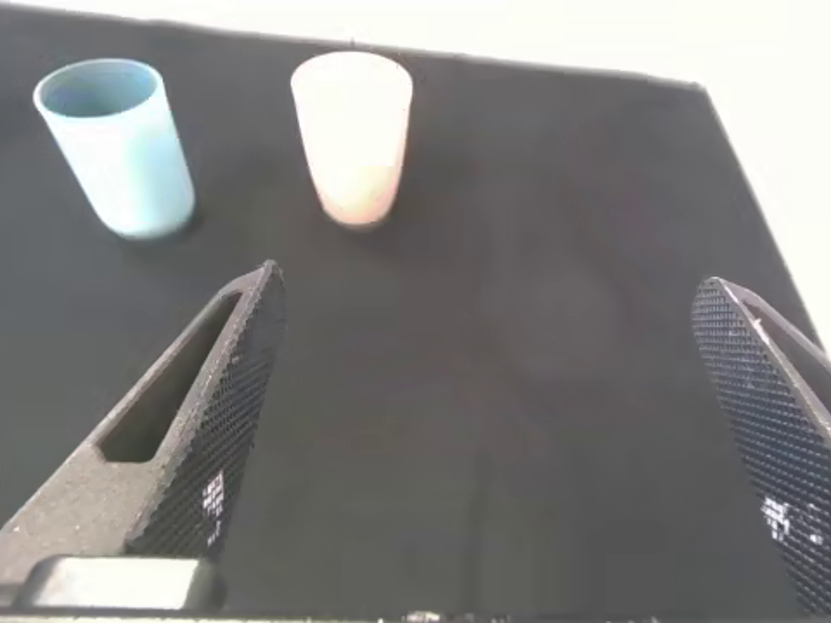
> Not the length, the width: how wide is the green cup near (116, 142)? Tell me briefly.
The true width of the green cup near (116, 142) is 69 millimeters.
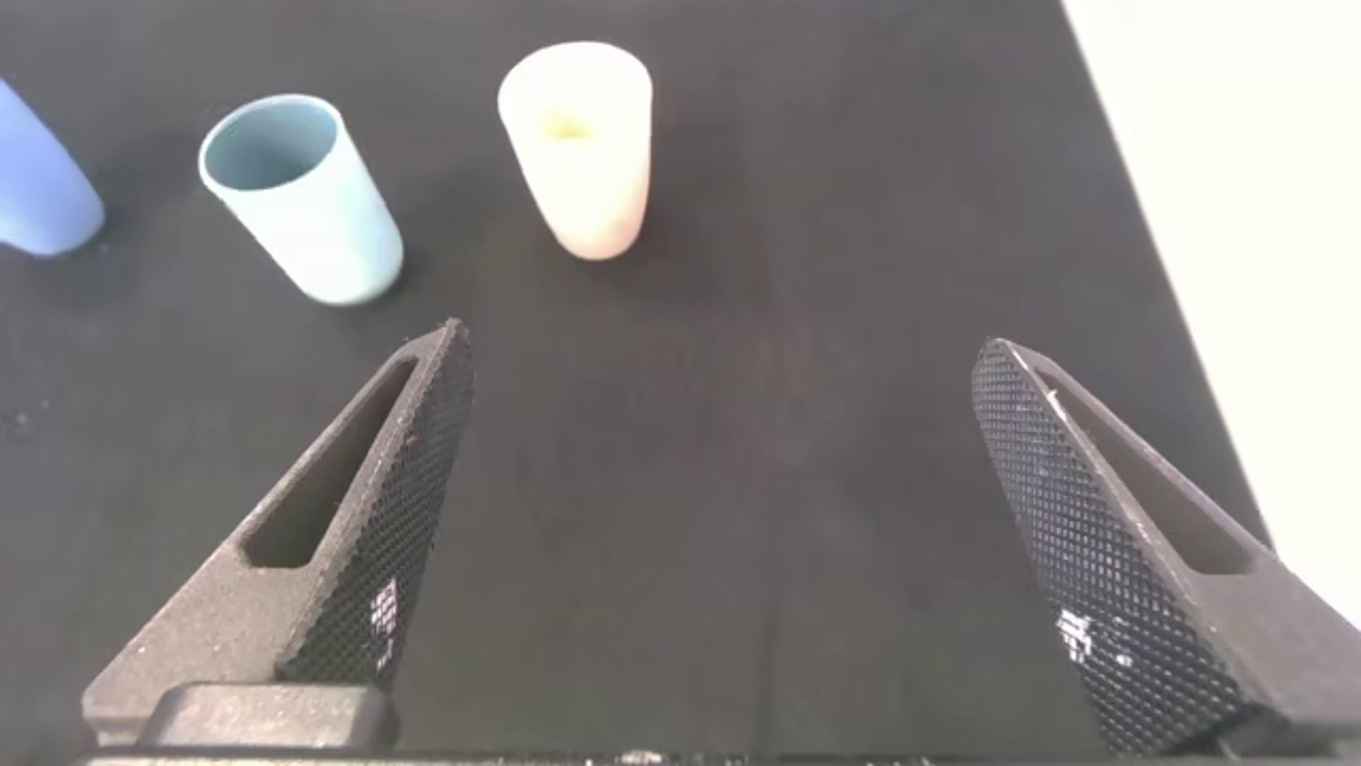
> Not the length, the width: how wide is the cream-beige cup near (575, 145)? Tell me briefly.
The true width of the cream-beige cup near (575, 145) is 71 millimeters.
